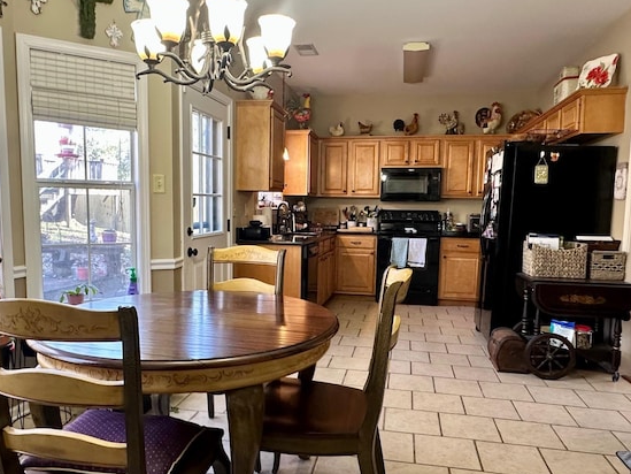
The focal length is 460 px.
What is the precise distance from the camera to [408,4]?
3414 millimetres

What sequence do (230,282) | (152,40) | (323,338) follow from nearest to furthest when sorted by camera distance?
(323,338) → (152,40) → (230,282)

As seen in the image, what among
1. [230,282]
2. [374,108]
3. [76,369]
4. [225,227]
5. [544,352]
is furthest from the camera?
[374,108]

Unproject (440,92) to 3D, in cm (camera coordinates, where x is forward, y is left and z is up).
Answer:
(609, -165, 190)

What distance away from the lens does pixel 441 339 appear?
165 inches

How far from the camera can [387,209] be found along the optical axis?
250 inches

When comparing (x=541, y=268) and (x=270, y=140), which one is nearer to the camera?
(x=541, y=268)

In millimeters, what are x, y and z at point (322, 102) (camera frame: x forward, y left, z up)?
(6490, -95, 1892)

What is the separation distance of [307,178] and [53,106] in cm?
331

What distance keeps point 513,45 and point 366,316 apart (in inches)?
119

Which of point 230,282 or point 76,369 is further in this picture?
point 230,282

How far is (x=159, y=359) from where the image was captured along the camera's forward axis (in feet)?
4.11

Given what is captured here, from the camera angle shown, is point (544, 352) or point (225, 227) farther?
point (225, 227)

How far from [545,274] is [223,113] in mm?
2891

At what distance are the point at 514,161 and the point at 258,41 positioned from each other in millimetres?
2378

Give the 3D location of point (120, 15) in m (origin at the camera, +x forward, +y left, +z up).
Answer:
(2.81, 1.20, 1.35)

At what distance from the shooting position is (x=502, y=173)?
370 cm

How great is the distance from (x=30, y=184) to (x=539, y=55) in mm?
4564

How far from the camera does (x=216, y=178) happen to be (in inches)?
157

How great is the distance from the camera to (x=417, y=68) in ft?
15.9

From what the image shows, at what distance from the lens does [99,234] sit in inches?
114

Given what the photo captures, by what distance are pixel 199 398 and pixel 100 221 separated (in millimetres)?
1281

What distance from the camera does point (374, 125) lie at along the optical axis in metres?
6.39
